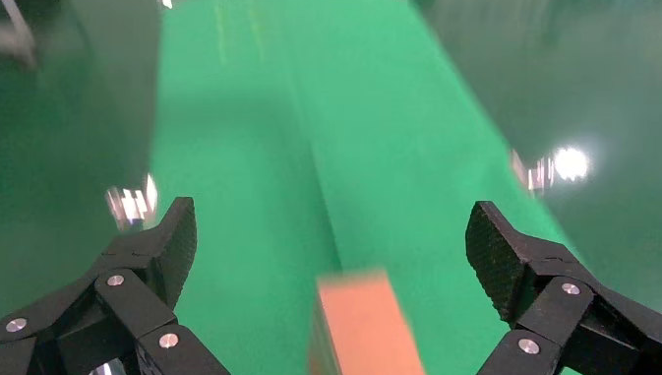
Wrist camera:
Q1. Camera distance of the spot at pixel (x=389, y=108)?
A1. 0.763 metres

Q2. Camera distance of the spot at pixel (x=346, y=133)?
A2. 0.727 metres

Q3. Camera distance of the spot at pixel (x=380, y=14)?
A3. 0.940 metres

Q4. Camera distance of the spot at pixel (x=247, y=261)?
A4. 0.577 metres

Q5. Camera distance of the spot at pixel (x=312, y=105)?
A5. 0.768 metres

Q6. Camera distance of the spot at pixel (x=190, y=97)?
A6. 0.782 metres

